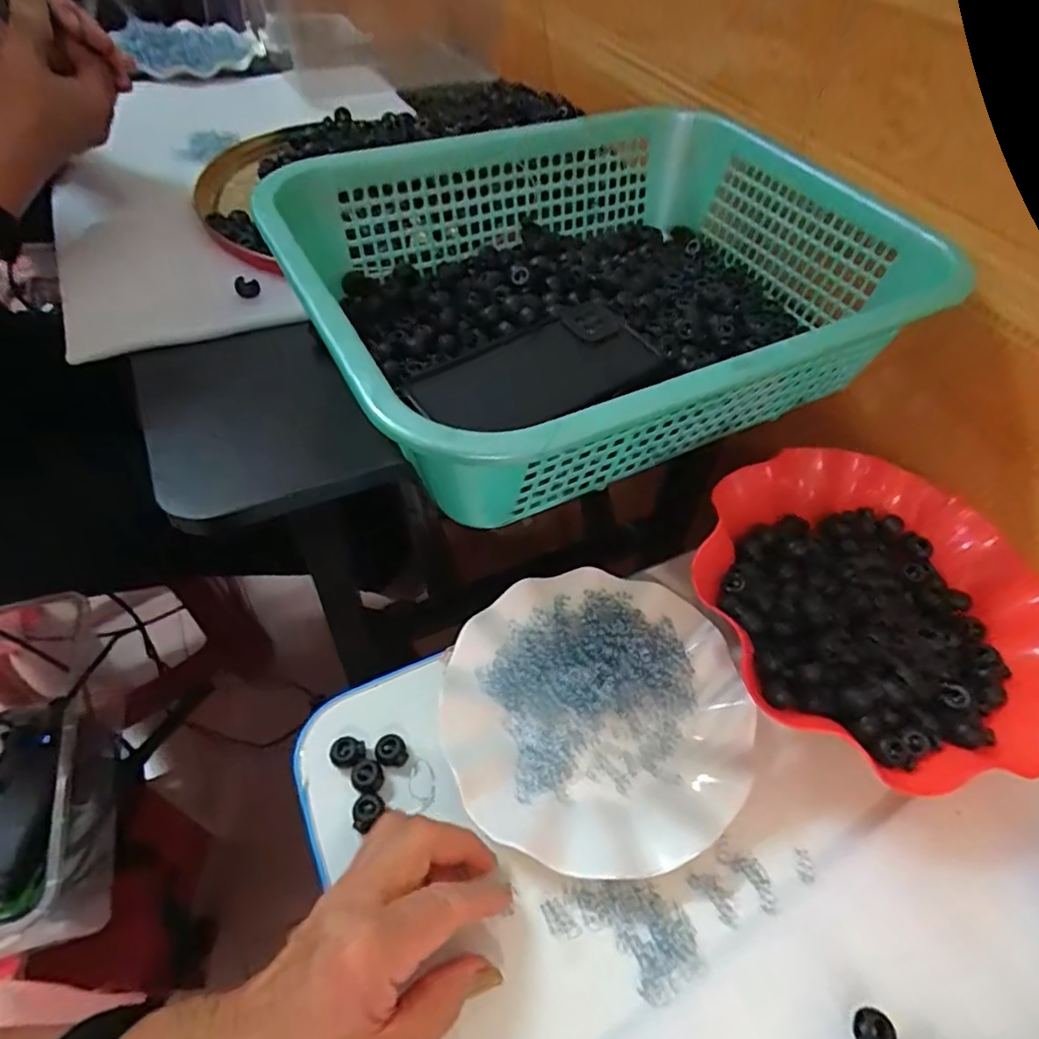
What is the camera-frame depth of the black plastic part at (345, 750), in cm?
36.8
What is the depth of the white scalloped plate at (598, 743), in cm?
38.3
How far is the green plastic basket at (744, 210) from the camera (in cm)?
42.0
